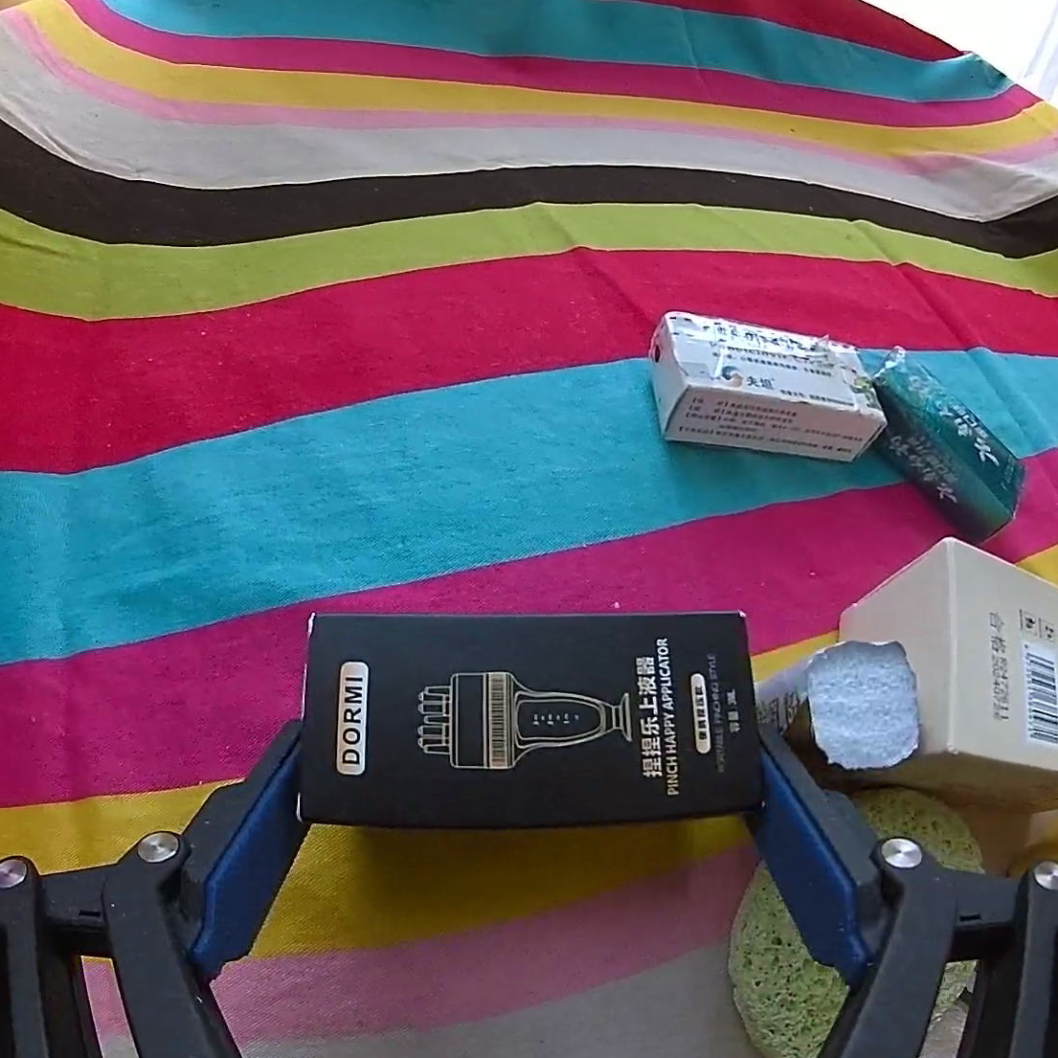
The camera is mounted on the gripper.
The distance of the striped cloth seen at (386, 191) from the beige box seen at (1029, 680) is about 30.0 cm.
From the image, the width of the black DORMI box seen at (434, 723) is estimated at 3.6 cm.
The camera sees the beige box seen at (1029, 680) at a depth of 9.5 cm.
